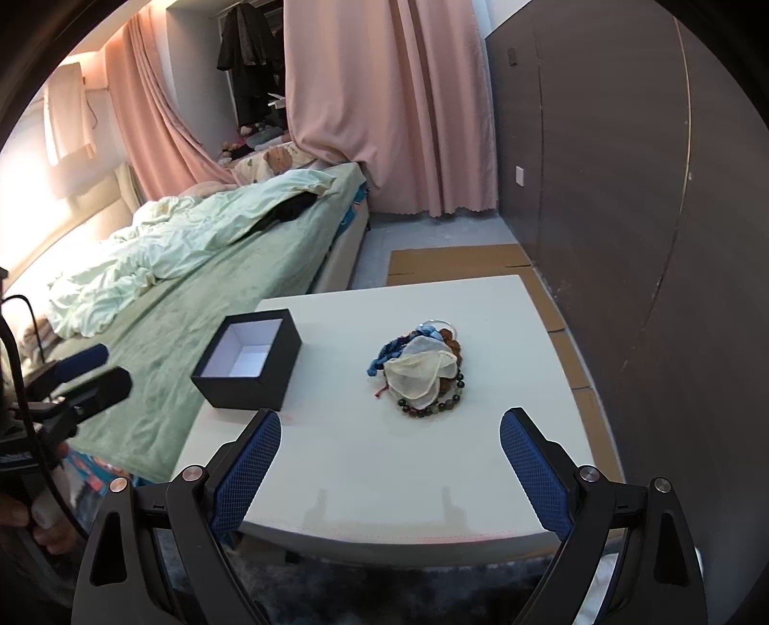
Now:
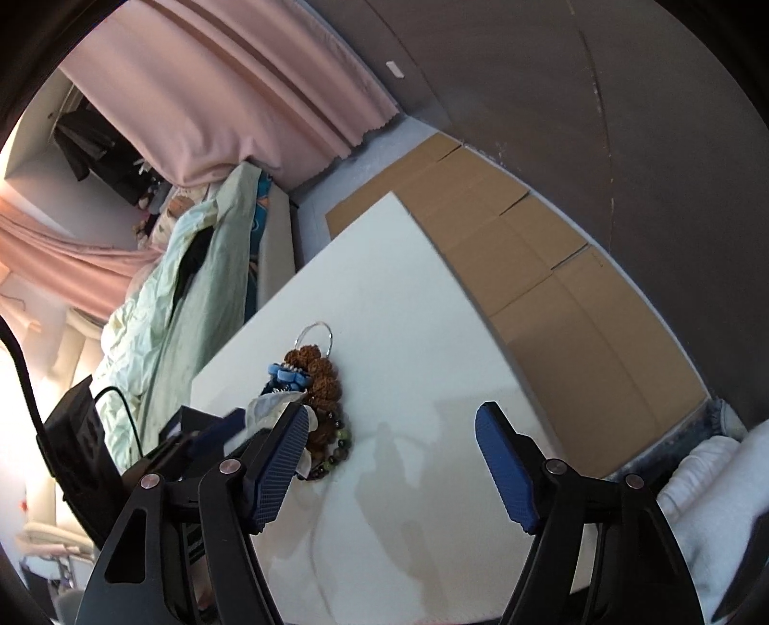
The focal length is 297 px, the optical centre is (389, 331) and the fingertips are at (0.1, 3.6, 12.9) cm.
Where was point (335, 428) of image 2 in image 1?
[457, 385]
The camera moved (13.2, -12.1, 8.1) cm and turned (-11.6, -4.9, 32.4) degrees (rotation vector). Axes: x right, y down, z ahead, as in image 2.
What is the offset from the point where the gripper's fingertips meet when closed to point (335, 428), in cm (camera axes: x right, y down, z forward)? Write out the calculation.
Same point in image 1: (457, 385)
Lens distortion: small
Corrected for the turn = (457, 385) rotated by (11.6, 4.9, -32.4) degrees = (485, 275)
Parallax in y = 275 - 428 = -153 px
Pixels from centre = 275 - 331 = -56 px
Depth = (focal length * move down - pixels from centre * move ahead) / parallax = (297 * (-12.1) - (-56) * 8.1) / (-153) = (-3593.7 - (-453.6)) / (-153) = -3140.1 / (-153) = 20.5 cm
Right of the camera: about -3.9 cm
Down from the camera: about 7.1 cm
From the fingertips = (right, down, depth) - fingertips = (-3.9, 7.1, 20.5) - (0.1, 3.6, 12.9) = (-4.0, 3.5, 7.6) cm
Between the fingers? no
